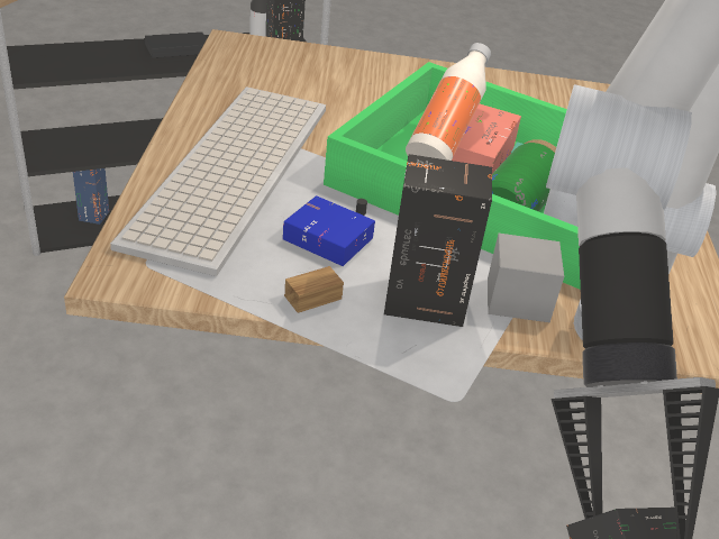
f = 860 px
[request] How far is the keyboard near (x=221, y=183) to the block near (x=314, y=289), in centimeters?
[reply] 24.5 cm
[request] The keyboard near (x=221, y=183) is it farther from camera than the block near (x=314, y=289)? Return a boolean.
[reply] True
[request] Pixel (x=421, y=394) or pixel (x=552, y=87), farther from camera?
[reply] Pixel (x=421, y=394)
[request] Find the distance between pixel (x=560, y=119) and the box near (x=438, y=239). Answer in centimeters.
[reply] 45.8 cm
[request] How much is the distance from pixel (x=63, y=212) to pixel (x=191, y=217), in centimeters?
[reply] 170.0 cm
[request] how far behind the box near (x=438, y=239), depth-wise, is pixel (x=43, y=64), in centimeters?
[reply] 135.4 cm
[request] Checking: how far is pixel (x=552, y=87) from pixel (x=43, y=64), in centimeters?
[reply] 139.4 cm
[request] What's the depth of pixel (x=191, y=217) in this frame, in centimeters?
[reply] 106.6 cm
